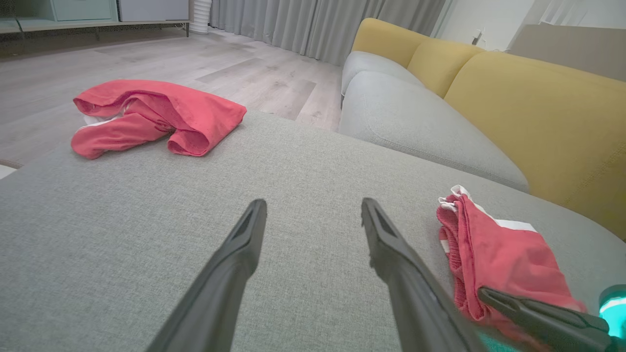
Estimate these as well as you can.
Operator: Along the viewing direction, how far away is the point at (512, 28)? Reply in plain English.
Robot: From the lens, the point at (512, 28) is about 1529 mm away.
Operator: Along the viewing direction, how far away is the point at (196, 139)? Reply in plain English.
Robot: From the lens, the point at (196, 139) is about 309 mm away.
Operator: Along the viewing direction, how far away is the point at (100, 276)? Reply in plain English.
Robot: From the lens, the point at (100, 276) is about 180 mm away.
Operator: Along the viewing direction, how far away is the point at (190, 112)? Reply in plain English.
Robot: From the lens, the point at (190, 112) is about 314 mm away.
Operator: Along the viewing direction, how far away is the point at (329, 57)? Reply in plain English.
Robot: From the lens, the point at (329, 57) is about 3434 mm away.
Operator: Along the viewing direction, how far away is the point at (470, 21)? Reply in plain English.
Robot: From the lens, the point at (470, 21) is about 2119 mm away.
